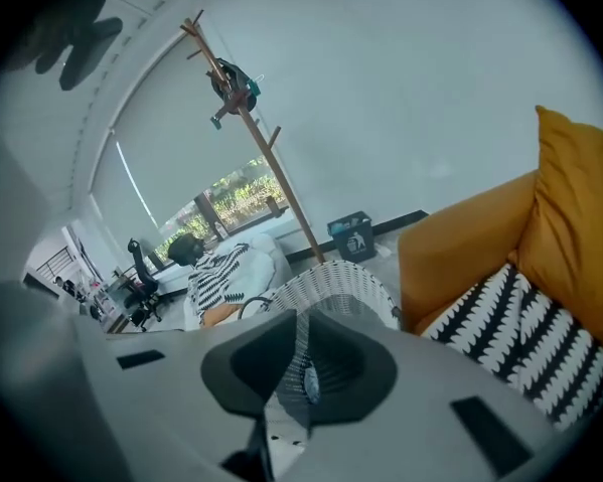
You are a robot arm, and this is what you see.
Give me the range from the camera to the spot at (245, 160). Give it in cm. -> 111.8 centimeters
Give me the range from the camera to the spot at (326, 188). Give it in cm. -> 99.8 centimeters
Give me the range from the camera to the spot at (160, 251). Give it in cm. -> 182.1 centimeters
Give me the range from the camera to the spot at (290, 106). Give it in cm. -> 76.1 centimeters
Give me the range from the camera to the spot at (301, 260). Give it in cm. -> 126.5 centimeters
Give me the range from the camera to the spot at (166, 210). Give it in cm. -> 141.4 centimeters
